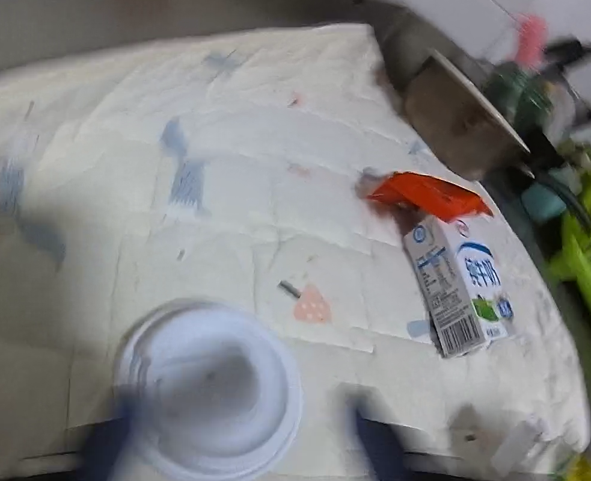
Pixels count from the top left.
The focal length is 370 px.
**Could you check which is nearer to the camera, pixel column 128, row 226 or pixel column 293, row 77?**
pixel column 128, row 226

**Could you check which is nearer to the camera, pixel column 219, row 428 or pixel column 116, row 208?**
pixel column 219, row 428

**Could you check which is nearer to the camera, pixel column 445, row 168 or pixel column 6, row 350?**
pixel column 6, row 350

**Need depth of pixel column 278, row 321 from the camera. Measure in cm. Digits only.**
20.2

